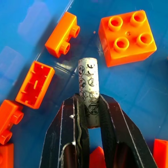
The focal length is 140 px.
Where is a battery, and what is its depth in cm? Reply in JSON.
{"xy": [89, 85], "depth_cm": 9.4}
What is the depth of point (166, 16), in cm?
11.8
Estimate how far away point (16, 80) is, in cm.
10.7
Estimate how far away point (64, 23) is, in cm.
10.6
